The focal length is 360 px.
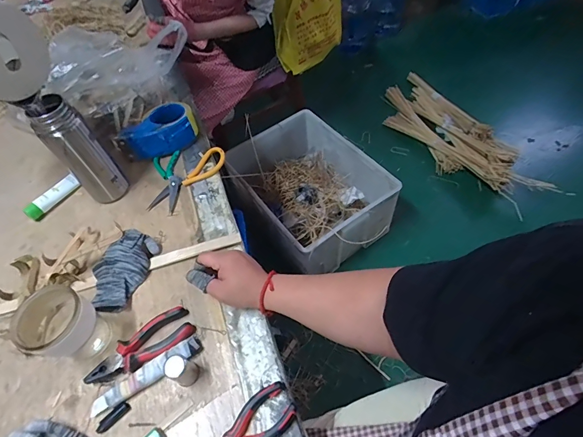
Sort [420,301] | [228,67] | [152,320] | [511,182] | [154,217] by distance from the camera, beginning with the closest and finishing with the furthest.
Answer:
[420,301] → [152,320] → [154,217] → [228,67] → [511,182]

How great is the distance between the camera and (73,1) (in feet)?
3.763

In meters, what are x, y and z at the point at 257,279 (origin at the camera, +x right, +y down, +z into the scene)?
(-0.051, 0.090, 0.528)

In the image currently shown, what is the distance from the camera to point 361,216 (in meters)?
1.098

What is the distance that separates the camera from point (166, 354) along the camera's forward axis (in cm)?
51.0

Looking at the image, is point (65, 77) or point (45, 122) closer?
point (45, 122)

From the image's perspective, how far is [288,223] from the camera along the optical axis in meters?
1.166

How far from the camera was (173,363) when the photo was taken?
474mm

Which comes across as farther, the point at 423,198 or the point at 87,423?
the point at 423,198

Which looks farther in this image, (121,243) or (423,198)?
(423,198)

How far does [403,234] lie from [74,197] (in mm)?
1130

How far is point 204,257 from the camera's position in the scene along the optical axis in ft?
1.745

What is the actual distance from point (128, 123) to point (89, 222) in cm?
24.3

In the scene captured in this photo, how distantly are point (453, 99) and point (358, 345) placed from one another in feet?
7.724

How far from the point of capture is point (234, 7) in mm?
974

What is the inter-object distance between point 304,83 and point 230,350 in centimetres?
147.6

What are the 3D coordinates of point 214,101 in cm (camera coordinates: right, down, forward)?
(-24.9, -37.9, 114.7)

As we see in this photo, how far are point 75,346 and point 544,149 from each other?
6.567 feet

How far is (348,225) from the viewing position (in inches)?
43.61

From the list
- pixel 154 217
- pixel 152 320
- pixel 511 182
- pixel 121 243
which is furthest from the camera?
pixel 511 182

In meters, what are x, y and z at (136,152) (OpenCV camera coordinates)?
(-0.319, -0.135, 0.732)

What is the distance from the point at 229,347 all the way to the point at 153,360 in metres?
0.109

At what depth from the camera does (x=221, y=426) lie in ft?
1.525
